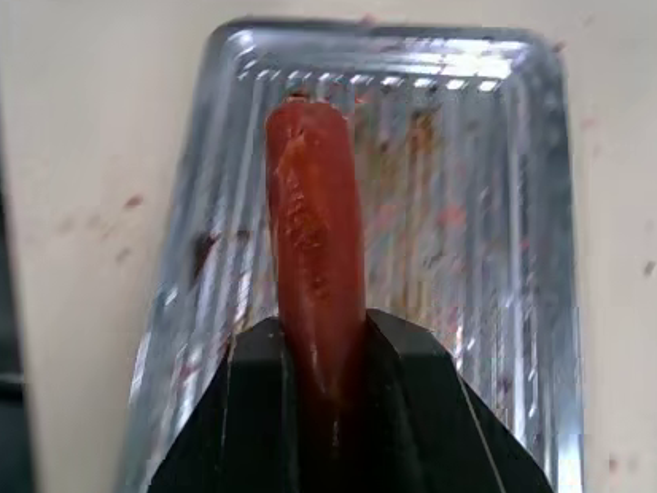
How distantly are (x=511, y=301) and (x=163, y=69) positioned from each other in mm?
159

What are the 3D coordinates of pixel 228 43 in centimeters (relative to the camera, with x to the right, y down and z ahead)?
(-3.9, -7.8, 24.4)

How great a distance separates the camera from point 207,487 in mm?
61

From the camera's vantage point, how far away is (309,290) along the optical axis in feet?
0.286

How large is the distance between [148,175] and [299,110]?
0.469 ft

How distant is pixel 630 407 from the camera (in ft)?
0.619

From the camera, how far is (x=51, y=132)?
0.239 m

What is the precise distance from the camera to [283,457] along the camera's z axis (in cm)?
6.1

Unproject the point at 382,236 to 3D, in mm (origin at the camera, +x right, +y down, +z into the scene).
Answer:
(18, -3, 212)

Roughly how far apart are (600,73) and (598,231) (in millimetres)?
66

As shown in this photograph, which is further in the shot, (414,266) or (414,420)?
(414,266)

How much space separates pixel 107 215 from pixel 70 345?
0.049m

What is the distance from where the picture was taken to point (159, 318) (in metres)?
0.201

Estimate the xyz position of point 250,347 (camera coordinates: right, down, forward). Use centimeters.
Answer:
(-1.0, 1.3, 8.3)

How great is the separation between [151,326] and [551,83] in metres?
0.163

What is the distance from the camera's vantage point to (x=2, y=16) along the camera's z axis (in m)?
0.267

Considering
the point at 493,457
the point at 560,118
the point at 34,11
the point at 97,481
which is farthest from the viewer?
the point at 34,11

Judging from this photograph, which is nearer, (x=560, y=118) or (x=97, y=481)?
(x=97, y=481)

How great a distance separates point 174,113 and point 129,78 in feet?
0.088

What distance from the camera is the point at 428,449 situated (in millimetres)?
63

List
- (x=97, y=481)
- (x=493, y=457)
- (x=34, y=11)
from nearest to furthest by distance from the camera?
1. (x=493, y=457)
2. (x=97, y=481)
3. (x=34, y=11)

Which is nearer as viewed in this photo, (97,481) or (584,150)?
(97,481)

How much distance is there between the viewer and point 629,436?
0.606 ft
